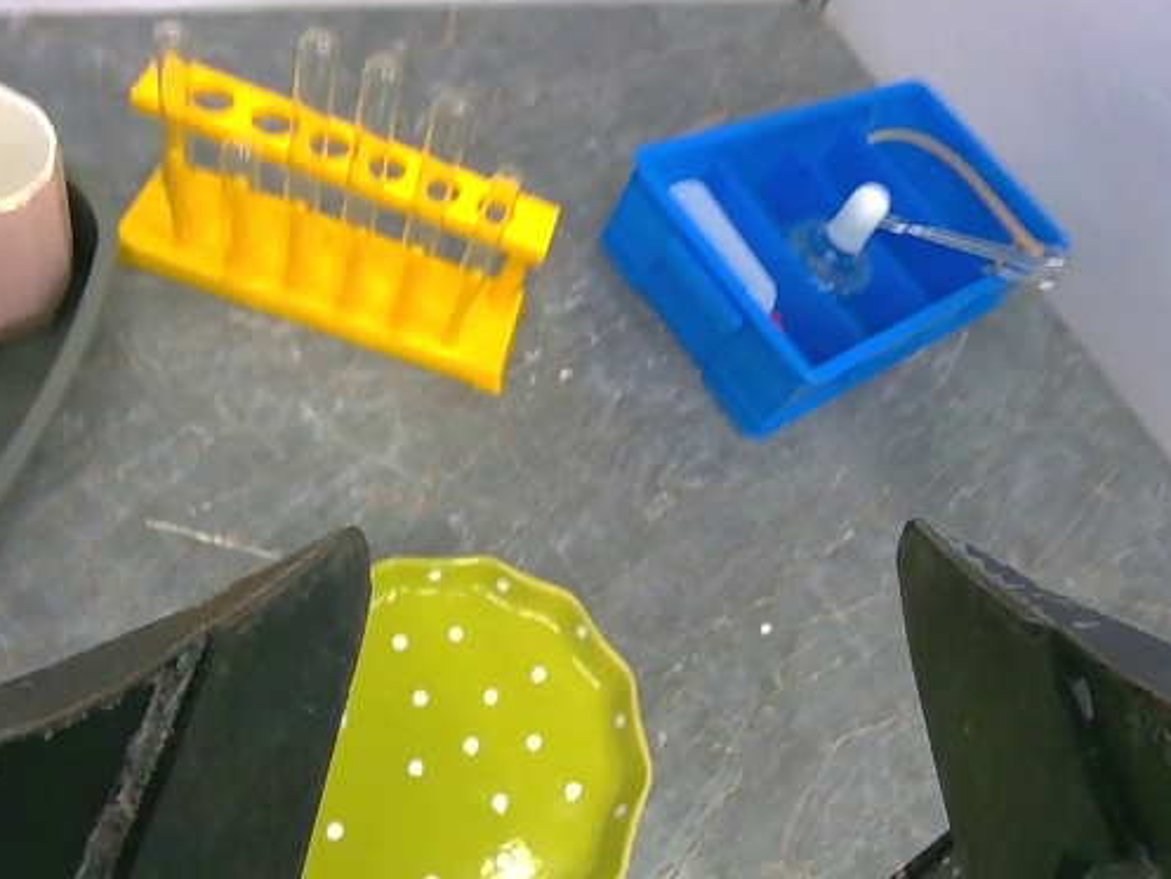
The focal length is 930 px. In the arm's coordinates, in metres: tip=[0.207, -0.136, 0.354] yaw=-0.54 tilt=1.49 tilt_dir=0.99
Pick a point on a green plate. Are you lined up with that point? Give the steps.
Green plate: at (491, 767)
Where the gripper would land if lowered straight down: (373, 871)
Gap right in the picture ≈ 0.048 m
Gap up in the picture ≈ 0.050 m
Picture right, in the arm's axes = (cos(yaw), sin(yaw)) = (cos(-0.54), sin(-0.54)) = (0.858, -0.514)
Picture up, in the arm's axes = (-sin(yaw), cos(yaw)) = (0.514, 0.858)
Move = gap right * picture right + gap up * picture up = 0.048 * (0.858, -0.514) + 0.050 * (0.514, 0.858) = (0.067, 0.018) m
Goal = tip + move = (0.207, -0.136) + (0.067, 0.018) = (0.274, -0.118) m
Distance to move = sqrt(0.067^2 + 0.018^2) = 0.069 m
Lined up (within 0.02 m)? 0.069 >= 0.02, so no
